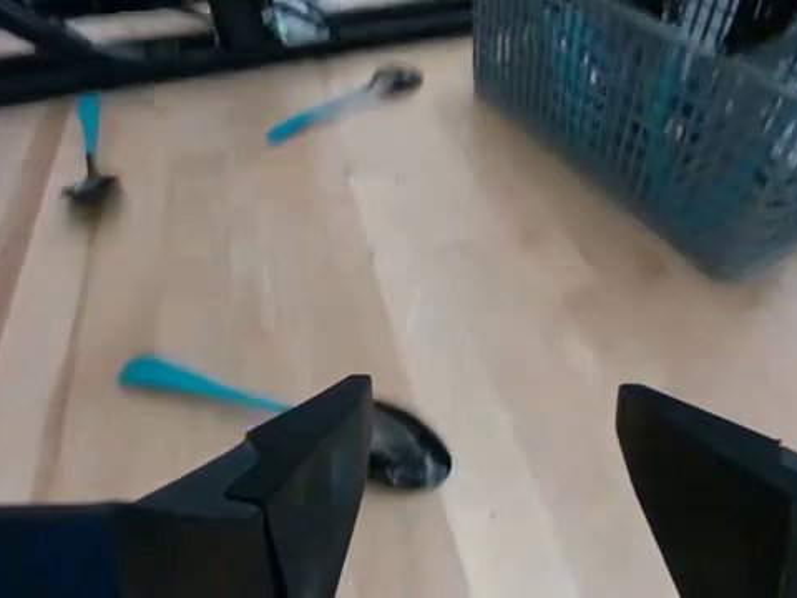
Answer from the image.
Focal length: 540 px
Is the light-blue handle at <150, 372> still farther away than 30 cm along the line the tool tip is pointing? Write 1 for yes and 0 for no.
=> 0
Sideways adjustment for the light-blue handle at <150, 372>, in centimeters? Positive means left.
=> 18.0
